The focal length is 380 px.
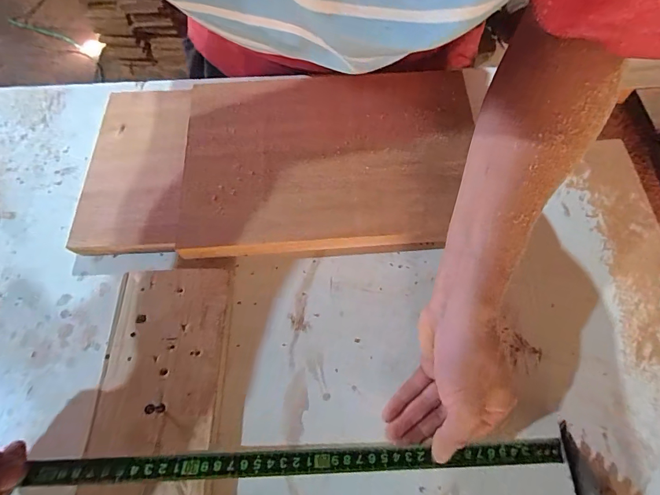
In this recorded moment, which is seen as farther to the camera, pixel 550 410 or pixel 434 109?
pixel 434 109

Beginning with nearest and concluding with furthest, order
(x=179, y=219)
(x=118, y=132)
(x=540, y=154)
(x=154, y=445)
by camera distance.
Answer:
(x=540, y=154) → (x=154, y=445) → (x=179, y=219) → (x=118, y=132)

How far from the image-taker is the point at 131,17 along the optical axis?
1411mm

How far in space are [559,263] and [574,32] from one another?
0.723 ft

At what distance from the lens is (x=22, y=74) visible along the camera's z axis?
163.4 cm

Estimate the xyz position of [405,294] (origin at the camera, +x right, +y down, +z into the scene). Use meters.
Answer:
(0.078, 0.048, 0.376)

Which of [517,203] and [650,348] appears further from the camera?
[650,348]

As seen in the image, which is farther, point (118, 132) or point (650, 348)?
point (118, 132)

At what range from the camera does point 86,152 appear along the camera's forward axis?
0.475 meters

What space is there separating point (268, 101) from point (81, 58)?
1672 mm

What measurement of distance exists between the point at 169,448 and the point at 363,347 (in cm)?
18.1

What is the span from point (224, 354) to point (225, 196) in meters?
0.151

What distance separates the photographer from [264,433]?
33.5 cm

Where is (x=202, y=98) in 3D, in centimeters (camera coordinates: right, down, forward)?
(-14.0, -16.7, 43.6)

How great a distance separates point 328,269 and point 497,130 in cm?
20.7

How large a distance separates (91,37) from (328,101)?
1.716 meters

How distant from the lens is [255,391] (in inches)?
13.86

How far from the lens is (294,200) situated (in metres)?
0.376

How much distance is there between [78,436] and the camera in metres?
0.339

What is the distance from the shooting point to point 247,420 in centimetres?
34.2

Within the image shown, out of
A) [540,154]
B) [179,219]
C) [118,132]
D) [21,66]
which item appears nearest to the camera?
[540,154]

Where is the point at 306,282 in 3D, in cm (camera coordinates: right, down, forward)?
(-2.2, 3.6, 39.0)

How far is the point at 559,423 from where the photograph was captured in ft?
1.047
